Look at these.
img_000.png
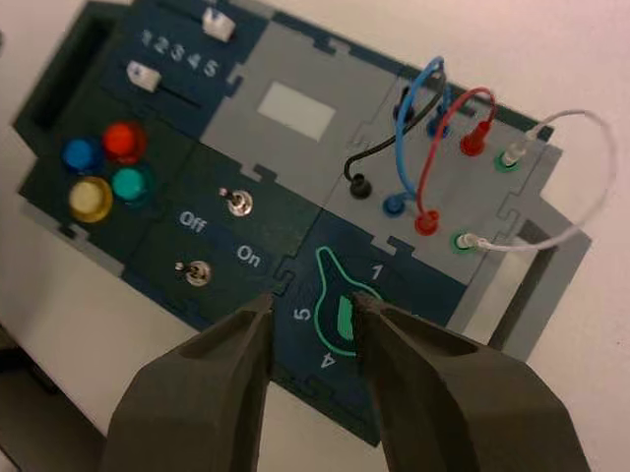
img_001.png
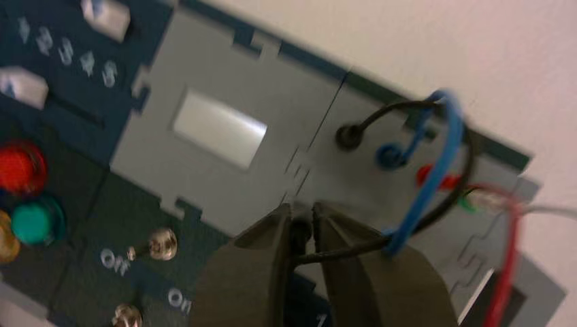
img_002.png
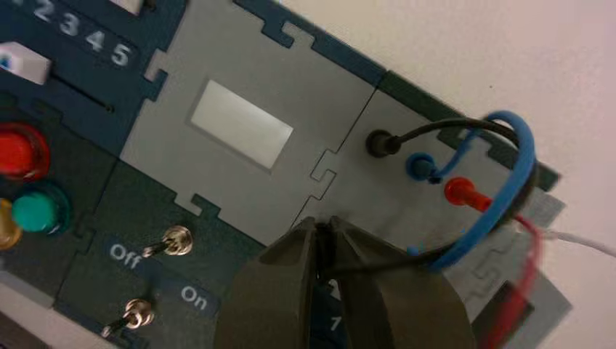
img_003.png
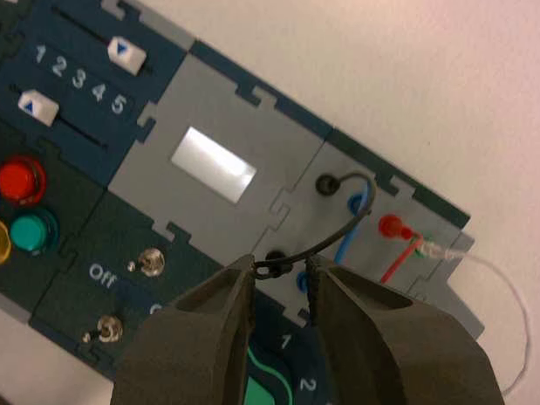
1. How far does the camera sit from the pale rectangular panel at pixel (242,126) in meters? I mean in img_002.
Its depth is about 0.158 meters.
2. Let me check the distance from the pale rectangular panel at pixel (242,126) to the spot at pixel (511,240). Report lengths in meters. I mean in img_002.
Roughly 0.148 meters.
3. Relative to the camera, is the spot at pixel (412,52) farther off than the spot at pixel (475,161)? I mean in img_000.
Yep.
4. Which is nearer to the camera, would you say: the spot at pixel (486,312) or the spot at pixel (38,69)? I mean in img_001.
The spot at pixel (486,312), by the look of it.
